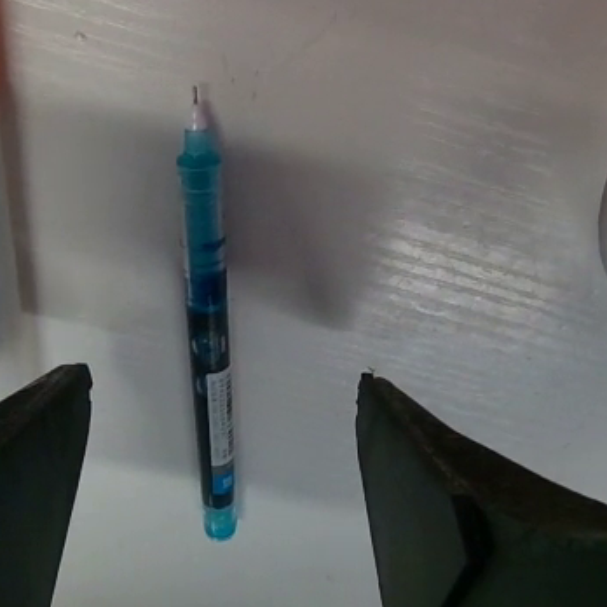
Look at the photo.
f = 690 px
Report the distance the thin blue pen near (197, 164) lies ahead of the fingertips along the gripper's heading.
~2.6 cm.
